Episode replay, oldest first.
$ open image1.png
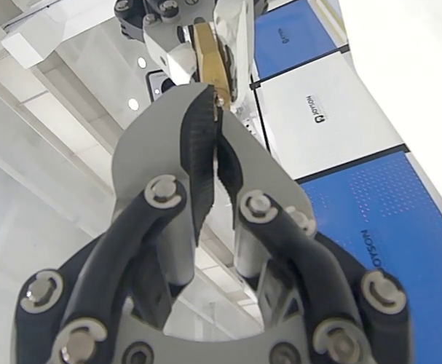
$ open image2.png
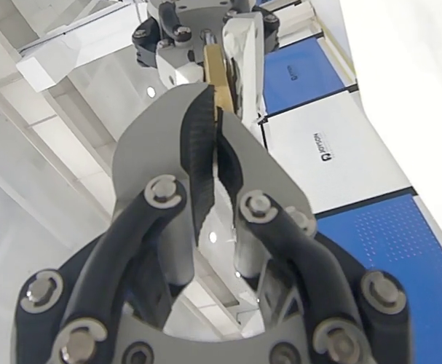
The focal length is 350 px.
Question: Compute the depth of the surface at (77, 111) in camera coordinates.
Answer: about 439 centimetres

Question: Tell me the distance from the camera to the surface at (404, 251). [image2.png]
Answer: about 229 centimetres

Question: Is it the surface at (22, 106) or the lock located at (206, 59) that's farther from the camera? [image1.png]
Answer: the surface at (22, 106)

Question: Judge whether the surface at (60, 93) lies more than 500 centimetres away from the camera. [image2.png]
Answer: no

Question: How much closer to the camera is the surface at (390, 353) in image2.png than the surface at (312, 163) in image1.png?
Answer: 270 centimetres

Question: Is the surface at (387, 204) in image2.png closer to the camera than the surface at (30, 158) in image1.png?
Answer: yes

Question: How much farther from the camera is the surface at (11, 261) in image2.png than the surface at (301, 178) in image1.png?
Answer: 72 centimetres

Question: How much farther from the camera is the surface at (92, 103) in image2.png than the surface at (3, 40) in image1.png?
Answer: 135 centimetres

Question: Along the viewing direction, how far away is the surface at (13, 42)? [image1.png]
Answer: about 333 centimetres

